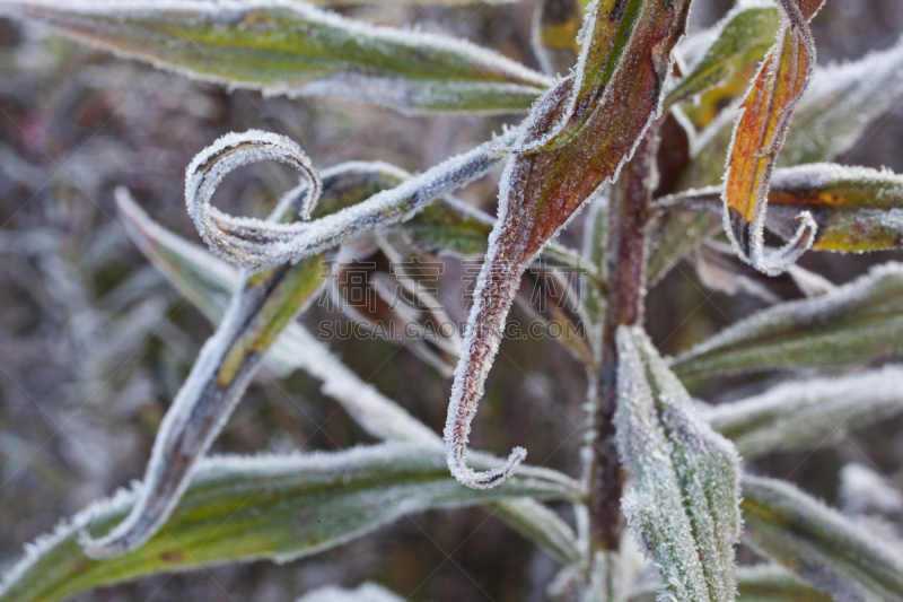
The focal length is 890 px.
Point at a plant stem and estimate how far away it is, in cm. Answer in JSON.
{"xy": [620, 314], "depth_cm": 11.4}
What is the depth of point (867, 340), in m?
0.12
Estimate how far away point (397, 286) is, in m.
0.13
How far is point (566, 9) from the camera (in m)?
0.12
